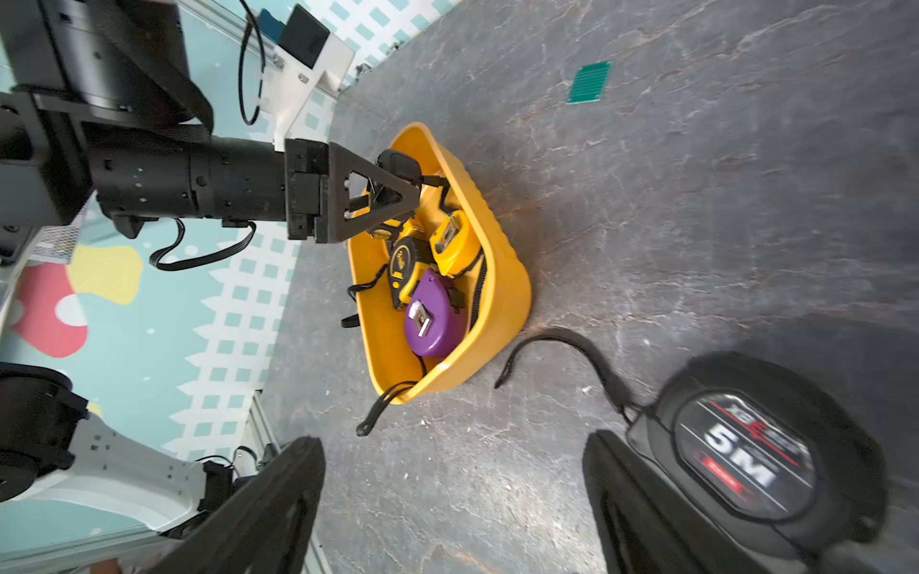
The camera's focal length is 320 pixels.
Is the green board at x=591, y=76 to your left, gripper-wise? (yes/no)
no
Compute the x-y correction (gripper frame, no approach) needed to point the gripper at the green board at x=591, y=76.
right 11.1 cm / up 10.8 cm
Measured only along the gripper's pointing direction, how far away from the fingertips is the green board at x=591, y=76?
about 24.1 cm
